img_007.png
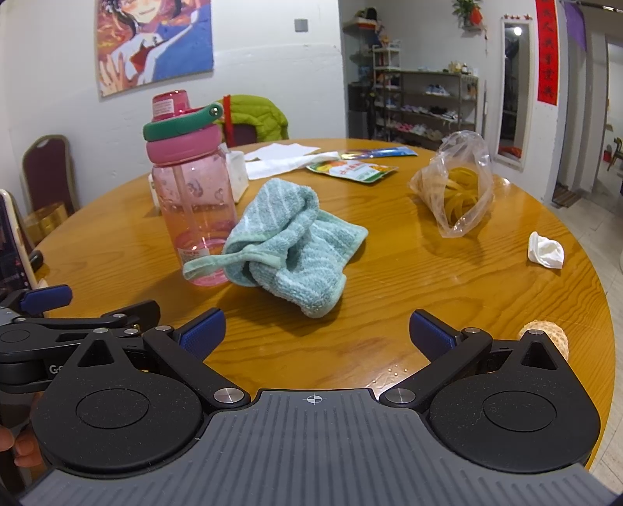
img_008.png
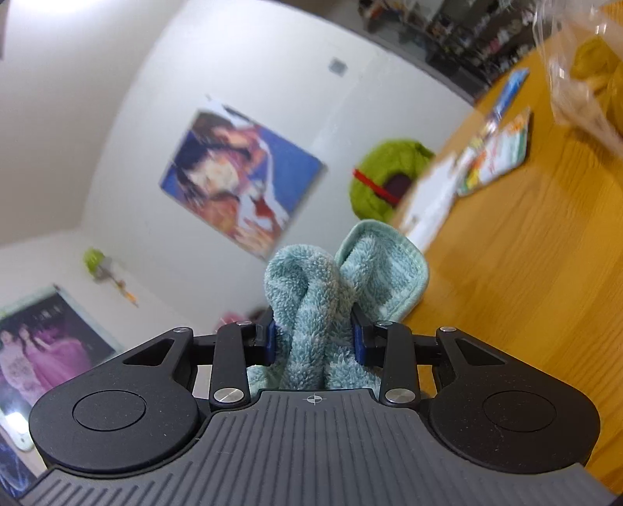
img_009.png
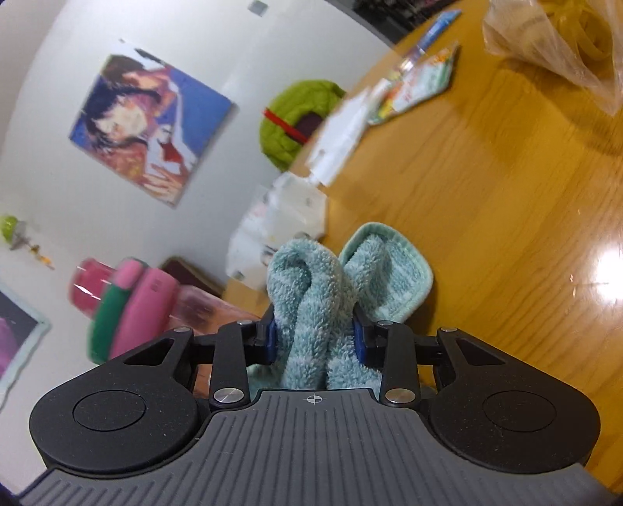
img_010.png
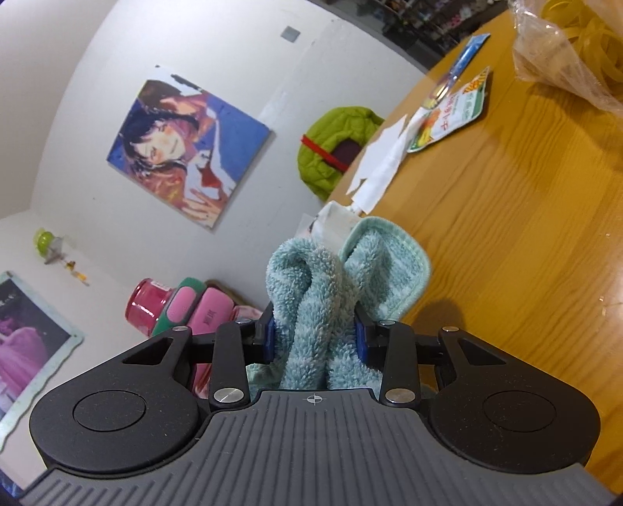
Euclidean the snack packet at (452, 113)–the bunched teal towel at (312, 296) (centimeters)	33.5
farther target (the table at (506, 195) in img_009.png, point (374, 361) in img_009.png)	table at (506, 195) in img_009.png
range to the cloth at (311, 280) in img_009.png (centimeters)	11.8
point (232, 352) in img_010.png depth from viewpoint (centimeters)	7.5
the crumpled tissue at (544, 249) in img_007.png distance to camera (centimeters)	26.3
